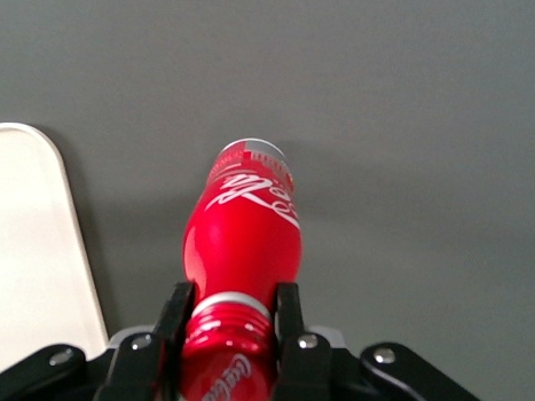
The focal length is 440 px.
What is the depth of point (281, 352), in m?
0.114
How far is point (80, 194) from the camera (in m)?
0.334
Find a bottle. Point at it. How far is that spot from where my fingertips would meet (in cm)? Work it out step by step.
Where the fingertips would meet: pixel (229, 306), depth ≈ 15.5 cm
Bottle: pixel (243, 245), depth ≈ 16.2 cm
Ahead = object depth - fingertip depth = 16.2 - 15.5 = 0.7 cm
Right of the fingertips ≈ 0.5 cm
Down from the fingertips ≈ -2.0 cm
Straight-line distance = √(ahead² + right² + down²) = √(0.7² + 0.5² + (-2.0)²) = 2.2 cm
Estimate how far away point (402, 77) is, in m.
0.298
